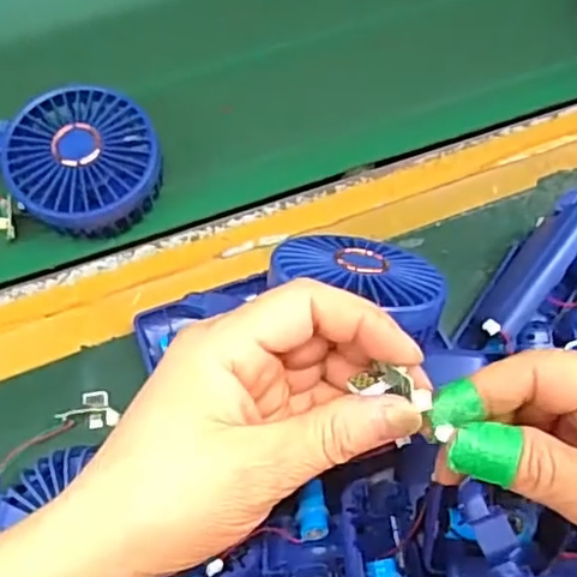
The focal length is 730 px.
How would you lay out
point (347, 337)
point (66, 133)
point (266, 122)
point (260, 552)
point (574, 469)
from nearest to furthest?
point (574, 469)
point (347, 337)
point (260, 552)
point (66, 133)
point (266, 122)

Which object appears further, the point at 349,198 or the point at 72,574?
the point at 349,198

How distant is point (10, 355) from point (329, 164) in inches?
8.89

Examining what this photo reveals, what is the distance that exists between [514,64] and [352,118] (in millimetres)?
118

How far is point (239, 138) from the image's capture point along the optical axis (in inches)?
19.04

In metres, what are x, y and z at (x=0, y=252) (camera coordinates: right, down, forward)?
(-0.171, -0.020, 0.447)

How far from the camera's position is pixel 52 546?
0.23m

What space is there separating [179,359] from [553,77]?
37.1cm

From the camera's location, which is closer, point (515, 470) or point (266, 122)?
point (515, 470)

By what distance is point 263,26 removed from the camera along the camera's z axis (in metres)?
0.52

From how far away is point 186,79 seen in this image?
50.1 cm

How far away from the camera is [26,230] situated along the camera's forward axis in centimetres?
44.8

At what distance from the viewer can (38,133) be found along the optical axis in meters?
0.44

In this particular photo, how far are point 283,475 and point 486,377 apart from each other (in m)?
0.08

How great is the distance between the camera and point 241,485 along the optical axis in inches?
8.75

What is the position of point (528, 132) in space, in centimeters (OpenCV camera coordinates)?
(15.3, -9.9, 46.5)

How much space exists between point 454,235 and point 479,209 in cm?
2.5

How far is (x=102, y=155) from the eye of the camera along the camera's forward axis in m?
0.43

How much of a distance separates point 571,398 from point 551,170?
25.4 centimetres

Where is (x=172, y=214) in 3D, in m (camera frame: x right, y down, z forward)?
(-0.071, -0.045, 0.456)

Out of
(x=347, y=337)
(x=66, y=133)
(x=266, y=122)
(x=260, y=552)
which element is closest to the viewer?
(x=347, y=337)

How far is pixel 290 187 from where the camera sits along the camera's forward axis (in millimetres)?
469

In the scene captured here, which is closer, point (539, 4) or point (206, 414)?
point (206, 414)
